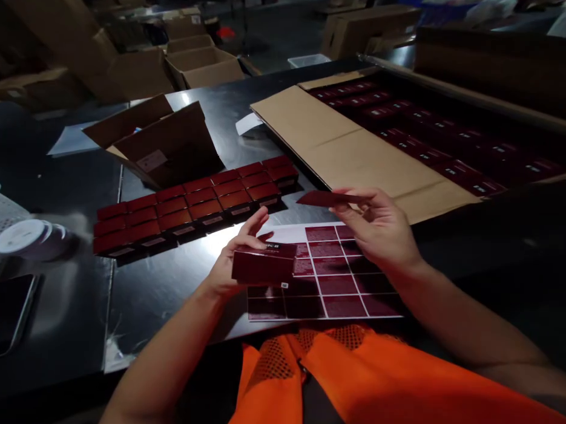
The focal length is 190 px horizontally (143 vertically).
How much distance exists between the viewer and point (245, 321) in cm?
30.2

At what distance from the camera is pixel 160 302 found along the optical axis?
0.312m

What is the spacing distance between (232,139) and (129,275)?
57.4cm

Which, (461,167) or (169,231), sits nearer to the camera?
(169,231)

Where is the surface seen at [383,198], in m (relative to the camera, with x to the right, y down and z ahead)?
(0.106, -0.020, 0.225)

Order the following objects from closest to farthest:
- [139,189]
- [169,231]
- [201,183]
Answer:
1. [169,231]
2. [201,183]
3. [139,189]

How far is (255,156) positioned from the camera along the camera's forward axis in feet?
1.838

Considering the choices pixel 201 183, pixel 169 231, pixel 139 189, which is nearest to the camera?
pixel 169 231

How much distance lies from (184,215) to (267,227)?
17.1 cm

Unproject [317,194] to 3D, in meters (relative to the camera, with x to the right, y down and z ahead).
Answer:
(0.037, -0.027, 0.223)

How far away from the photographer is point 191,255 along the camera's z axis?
0.363m

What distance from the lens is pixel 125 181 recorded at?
47.5cm

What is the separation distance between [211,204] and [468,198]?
425 millimetres

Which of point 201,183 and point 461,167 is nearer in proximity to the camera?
point 201,183

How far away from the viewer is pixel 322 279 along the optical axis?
1.171 ft

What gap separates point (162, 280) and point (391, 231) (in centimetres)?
38.5

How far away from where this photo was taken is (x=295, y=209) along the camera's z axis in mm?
440

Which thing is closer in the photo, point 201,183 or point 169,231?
point 169,231

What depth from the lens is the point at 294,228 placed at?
0.404 meters

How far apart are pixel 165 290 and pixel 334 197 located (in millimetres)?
358

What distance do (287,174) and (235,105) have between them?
1.871ft

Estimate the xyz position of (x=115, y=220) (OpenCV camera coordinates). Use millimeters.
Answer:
(-337, 23, 336)

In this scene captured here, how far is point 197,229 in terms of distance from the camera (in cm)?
37.8
